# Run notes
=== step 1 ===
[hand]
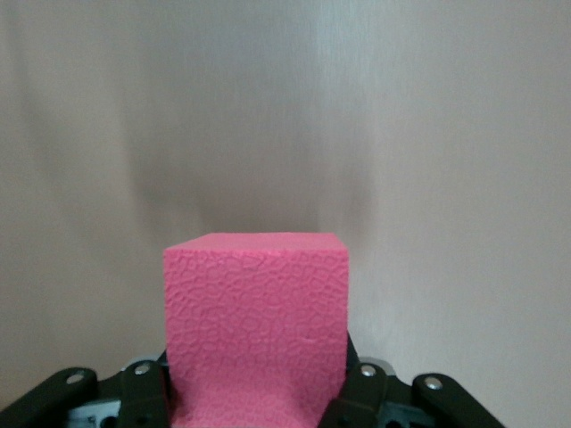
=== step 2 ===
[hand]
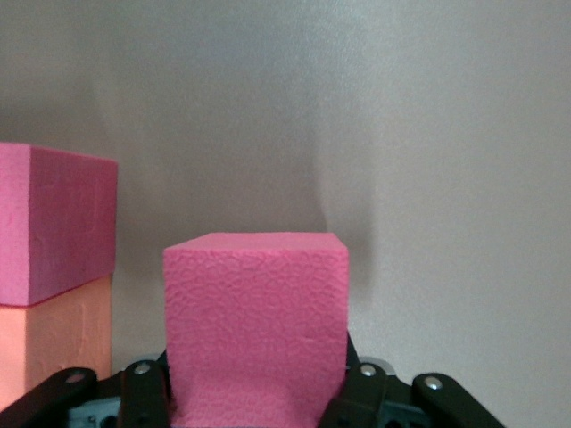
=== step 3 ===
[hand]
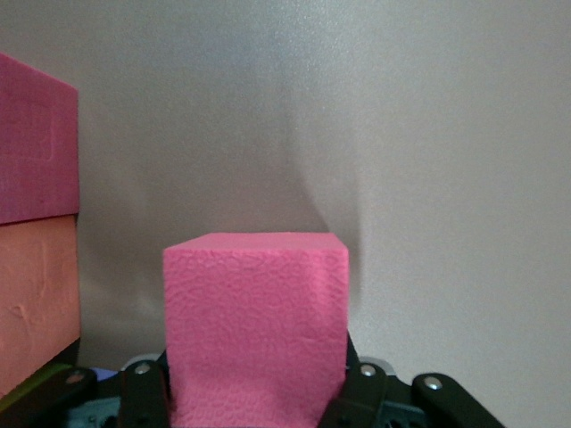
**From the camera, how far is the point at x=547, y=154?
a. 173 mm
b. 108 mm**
a. 173 mm

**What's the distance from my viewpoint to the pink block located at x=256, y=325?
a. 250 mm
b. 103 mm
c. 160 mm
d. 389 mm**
b. 103 mm

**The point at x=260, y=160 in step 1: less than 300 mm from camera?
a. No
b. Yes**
b. Yes

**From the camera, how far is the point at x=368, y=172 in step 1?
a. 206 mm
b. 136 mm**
a. 206 mm

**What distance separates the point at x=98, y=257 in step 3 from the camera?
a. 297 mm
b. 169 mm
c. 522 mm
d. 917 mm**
b. 169 mm

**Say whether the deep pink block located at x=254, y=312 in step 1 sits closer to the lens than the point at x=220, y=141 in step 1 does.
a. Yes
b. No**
a. Yes

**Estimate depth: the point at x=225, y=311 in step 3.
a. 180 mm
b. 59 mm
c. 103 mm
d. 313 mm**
c. 103 mm

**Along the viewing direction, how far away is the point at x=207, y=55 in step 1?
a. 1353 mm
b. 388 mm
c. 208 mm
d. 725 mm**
c. 208 mm

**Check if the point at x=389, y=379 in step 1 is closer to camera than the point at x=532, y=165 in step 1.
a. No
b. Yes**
b. Yes

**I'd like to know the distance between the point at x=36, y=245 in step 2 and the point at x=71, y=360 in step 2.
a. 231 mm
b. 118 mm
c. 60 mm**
c. 60 mm

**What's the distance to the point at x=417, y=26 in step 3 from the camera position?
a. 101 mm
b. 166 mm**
b. 166 mm

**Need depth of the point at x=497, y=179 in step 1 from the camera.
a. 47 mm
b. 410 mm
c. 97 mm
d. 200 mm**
d. 200 mm

